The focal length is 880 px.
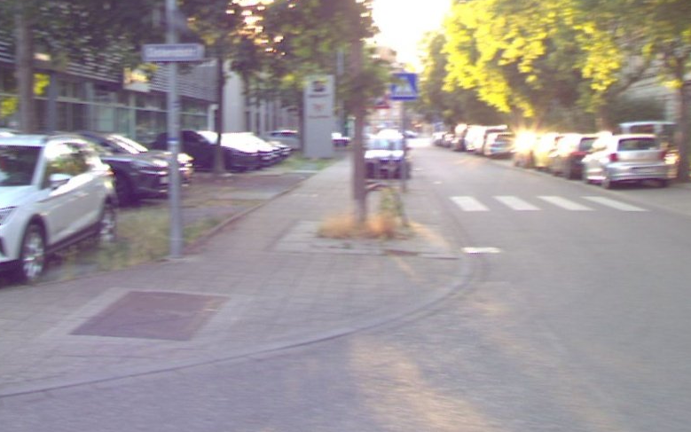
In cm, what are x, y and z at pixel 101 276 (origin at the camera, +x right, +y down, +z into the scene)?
(-266, 64, 950)

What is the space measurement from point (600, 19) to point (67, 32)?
71.8 feet

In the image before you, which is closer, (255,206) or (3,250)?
(3,250)

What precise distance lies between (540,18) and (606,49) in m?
3.72

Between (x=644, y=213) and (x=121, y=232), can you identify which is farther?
(x=644, y=213)

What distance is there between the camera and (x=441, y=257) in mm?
12023

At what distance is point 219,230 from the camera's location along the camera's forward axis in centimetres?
1403

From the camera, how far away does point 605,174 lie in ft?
82.1

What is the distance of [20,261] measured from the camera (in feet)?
28.4

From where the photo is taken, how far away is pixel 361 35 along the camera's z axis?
531 inches

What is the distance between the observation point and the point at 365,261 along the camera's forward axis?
36.9 ft

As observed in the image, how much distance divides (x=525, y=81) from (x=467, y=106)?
29470 mm

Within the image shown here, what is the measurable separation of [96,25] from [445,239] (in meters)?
7.14

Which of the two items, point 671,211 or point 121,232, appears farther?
point 671,211

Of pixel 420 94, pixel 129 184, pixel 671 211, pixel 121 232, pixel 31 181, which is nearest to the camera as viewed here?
pixel 31 181

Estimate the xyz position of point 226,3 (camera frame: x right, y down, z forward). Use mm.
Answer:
(-1636, -2839, 11888)

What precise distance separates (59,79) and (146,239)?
54.8ft

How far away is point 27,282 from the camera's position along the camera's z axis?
28.7ft

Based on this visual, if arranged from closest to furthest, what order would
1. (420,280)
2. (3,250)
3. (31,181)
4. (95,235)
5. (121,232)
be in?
(3,250)
(31,181)
(420,280)
(95,235)
(121,232)

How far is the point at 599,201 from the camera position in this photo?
21.1 meters

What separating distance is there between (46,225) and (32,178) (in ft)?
1.90

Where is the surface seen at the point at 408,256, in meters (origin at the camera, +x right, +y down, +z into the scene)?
(0.83, 0.52, 12.17)

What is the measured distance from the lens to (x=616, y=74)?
1427 inches
